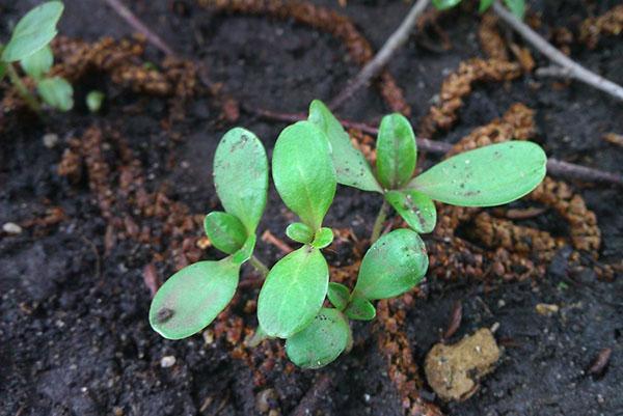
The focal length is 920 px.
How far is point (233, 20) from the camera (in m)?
0.279
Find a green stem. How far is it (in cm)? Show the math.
Position in the image: (23, 89)
Endpoints: (6, 64), (39, 114)
Apparent size = sqrt((39 - 6)**2 + (114 - 64)**2) = 60 px
Actual size ~ 1.6 cm
Distance from the camera = focal length * actual size / apparent size = 920 * 1.6 / 60 = 24.5 cm
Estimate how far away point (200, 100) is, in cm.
26.1
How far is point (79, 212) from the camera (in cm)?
23.5
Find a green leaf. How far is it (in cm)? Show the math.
Position in the image: (485, 175)
Endpoints: (408, 187), (546, 162)
Apparent size = sqrt((546 - 408)**2 + (187 - 162)**2) = 140 px
Actual size ~ 3.0 cm
Distance from the camera = focal length * actual size / apparent size = 920 * 3.0 / 140 = 19.7 cm
